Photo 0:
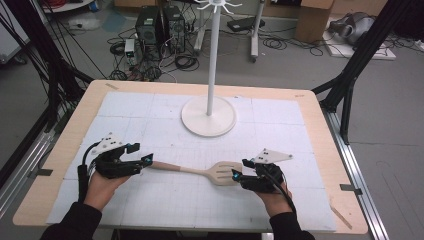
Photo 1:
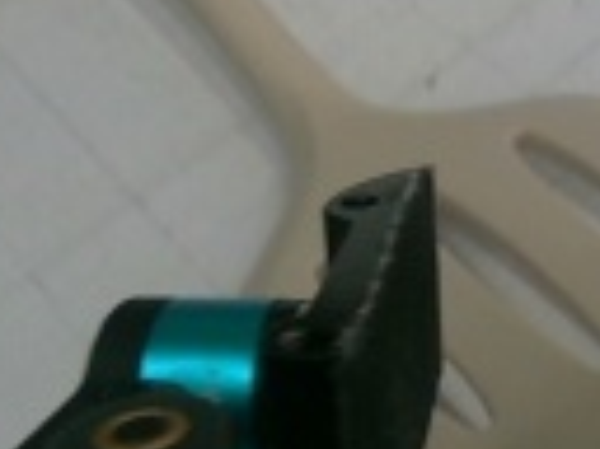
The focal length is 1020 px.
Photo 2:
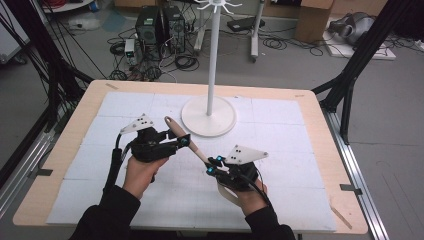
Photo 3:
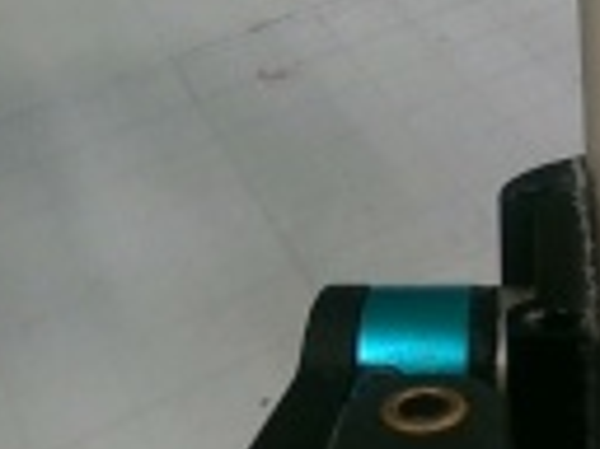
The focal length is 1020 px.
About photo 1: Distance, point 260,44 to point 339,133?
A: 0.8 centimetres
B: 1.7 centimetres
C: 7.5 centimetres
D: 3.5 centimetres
D
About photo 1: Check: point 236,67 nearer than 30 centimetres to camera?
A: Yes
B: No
A
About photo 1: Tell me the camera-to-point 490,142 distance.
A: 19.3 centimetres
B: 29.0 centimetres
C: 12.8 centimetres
A
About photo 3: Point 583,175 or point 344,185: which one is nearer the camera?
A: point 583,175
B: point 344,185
A
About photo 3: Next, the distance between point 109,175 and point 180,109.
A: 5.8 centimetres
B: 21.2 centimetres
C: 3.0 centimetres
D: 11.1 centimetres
C
